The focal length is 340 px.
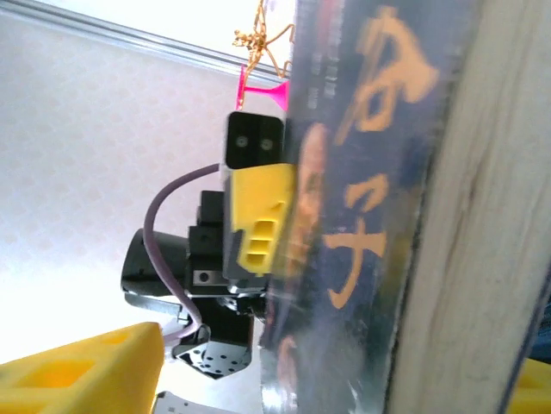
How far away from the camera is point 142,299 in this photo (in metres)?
0.28

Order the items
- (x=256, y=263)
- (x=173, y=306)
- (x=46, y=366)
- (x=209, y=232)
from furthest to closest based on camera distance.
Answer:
1. (x=173, y=306)
2. (x=209, y=232)
3. (x=256, y=263)
4. (x=46, y=366)

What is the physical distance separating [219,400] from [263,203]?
2.660 feet

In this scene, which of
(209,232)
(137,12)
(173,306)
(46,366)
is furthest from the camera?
(137,12)

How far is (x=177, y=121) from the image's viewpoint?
0.86 m

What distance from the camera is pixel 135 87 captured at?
0.84m

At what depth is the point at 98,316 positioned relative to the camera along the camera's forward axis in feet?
2.58

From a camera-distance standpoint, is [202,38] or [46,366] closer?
[46,366]

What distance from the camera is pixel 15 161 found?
30.48 inches

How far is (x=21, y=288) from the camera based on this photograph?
76.2 centimetres

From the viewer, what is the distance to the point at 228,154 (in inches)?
9.27

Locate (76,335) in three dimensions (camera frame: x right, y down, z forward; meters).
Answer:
(-0.461, 0.291, 0.776)

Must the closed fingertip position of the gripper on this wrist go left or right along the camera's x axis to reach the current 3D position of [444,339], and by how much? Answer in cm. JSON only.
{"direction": "right", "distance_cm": 2.6}

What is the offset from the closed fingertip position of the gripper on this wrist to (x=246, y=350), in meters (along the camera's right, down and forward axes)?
(-0.026, 0.086, 0.201)

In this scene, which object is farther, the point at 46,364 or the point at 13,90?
the point at 13,90

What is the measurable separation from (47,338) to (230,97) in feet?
2.37

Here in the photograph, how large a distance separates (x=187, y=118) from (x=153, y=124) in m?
0.08

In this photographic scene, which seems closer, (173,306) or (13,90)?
(173,306)

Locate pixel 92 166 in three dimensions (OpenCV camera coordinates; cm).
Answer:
(-43.8, -10.5, 80.6)

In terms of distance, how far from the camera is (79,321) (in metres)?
0.78

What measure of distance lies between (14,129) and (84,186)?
0.20 m

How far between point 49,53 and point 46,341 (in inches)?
26.73

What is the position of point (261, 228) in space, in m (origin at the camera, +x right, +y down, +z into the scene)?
(-0.007, 0.009, 0.162)

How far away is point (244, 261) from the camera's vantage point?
0.17m

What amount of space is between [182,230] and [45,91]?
0.46 meters

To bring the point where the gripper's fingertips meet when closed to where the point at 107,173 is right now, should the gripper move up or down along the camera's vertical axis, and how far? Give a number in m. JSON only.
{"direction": "up", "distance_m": 0.123}

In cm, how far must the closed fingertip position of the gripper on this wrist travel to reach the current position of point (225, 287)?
12.3
